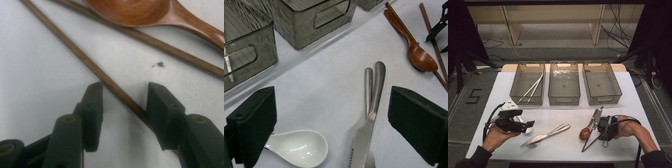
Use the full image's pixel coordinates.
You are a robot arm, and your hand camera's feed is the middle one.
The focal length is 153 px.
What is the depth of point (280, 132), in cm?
19.7
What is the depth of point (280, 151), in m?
0.184
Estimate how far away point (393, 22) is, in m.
0.329
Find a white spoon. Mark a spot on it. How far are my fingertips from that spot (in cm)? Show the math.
Where the fingertips would meet: pixel (333, 94), depth: about 11.4 cm
White spoon: pixel (298, 148), depth: about 18.8 cm
Ahead = object depth - fingertip depth = 18.8 - 11.4 = 7.4 cm
Right of the fingertips: about -3.7 cm
Down from the fingertips: about 7.2 cm
Straight-line distance = sqrt(ahead^2 + right^2 + down^2) = sqrt(7.4^2 + (-3.7)^2 + 7.2^2) = 11.0 cm
